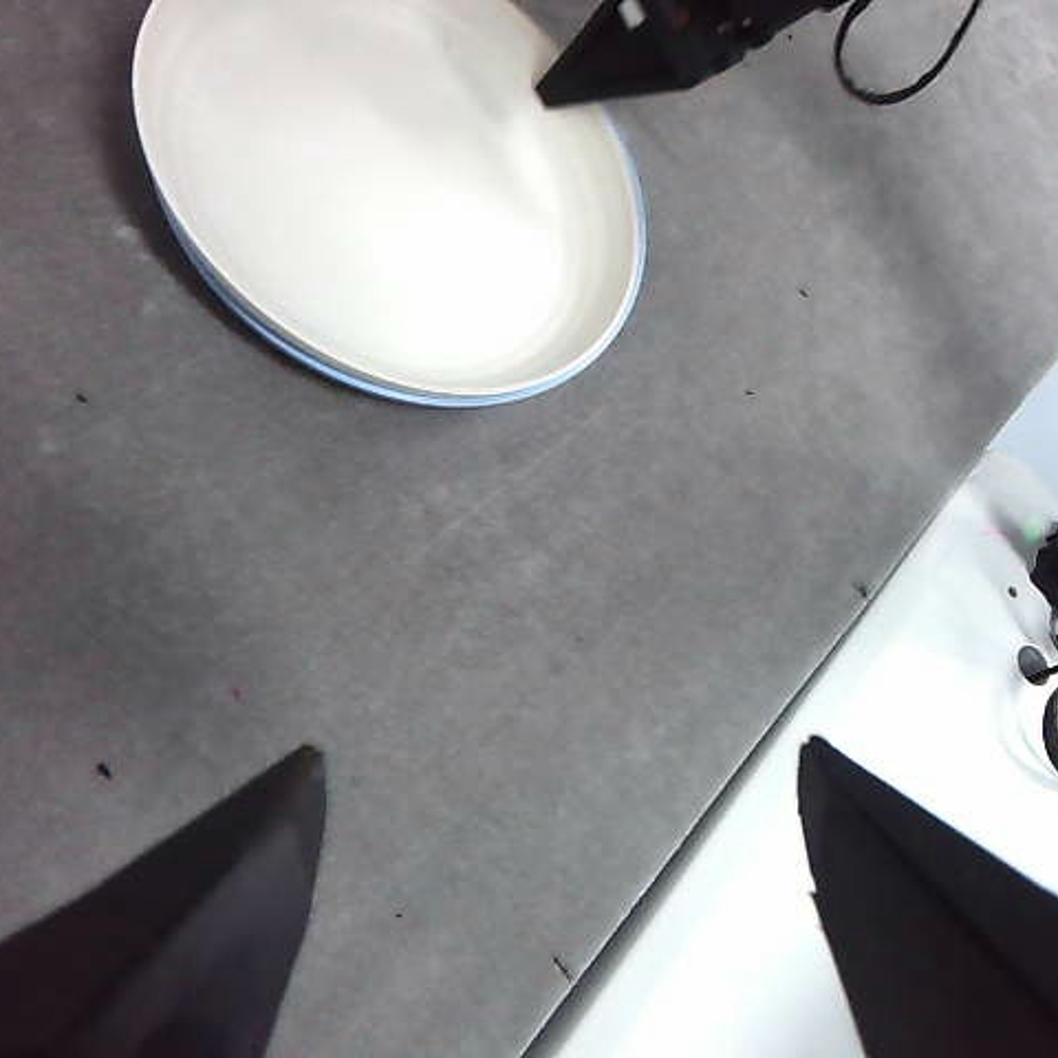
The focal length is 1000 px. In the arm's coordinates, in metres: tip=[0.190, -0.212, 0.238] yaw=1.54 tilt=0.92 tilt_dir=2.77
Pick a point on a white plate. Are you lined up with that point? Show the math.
White plate: at (397, 199)
Going straight down, the gripper lands at: (279, 945)
Error right in the image ≈ 0.008 m
Error up in the image ≈ 0.288 m
Image right, in the arm's axes = (cos(yaw), sin(yaw)) = (cos(1.54), sin(1.54)) = (0.031, 1.000)
Image up, in the arm's axes = (-sin(yaw), cos(yaw)) = (-1.000, 0.031)
Move = error right · image right + error up · image up = 0.008 · (0.031, 1.000) + 0.288 · (-1.000, 0.031) = (-0.288, 0.017) m
New position = tip + move = (0.190, -0.212) + (-0.288, 0.017) = (-0.098, -0.195) m
Distance to move = √((-0.288)² + 0.017²) = 0.289 m
Lined up (within 0.02 m)? 0.289 ≥ 0.02, so no
